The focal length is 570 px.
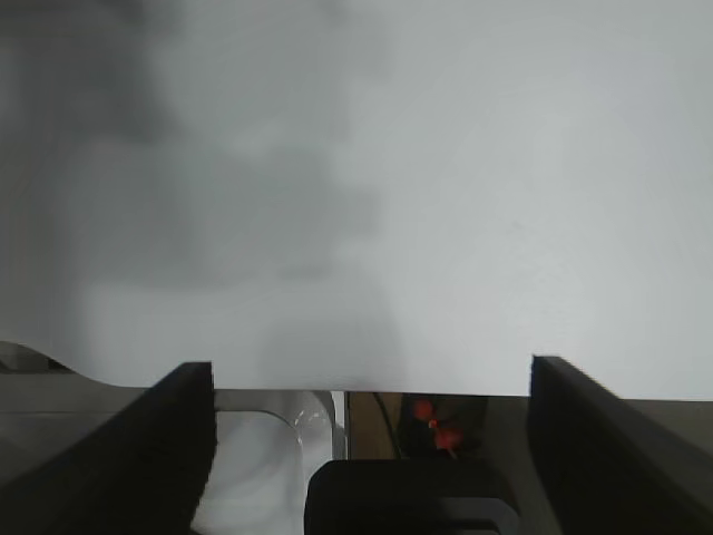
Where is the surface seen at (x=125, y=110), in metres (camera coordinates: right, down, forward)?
(-0.104, -0.064, 0.255)

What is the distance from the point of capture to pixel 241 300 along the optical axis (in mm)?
275

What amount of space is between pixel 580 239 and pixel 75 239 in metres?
0.236

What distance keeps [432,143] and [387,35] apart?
51mm

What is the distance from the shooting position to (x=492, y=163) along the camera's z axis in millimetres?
262

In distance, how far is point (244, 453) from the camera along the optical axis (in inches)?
19.00

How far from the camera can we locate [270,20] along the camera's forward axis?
9.72 inches

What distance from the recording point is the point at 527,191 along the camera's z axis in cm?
26.5

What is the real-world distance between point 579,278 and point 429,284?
72mm

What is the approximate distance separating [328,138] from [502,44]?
87mm

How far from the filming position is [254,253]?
10.63 inches

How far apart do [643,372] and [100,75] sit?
288 mm

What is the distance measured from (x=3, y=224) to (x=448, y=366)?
220 mm

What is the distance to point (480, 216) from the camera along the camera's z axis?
26.7 cm

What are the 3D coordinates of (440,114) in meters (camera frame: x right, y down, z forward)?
(0.036, -0.063, 0.257)

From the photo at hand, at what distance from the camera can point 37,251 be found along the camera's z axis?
269 mm

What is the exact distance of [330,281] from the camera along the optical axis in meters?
0.273

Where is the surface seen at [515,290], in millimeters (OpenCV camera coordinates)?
(74, 17, 275)
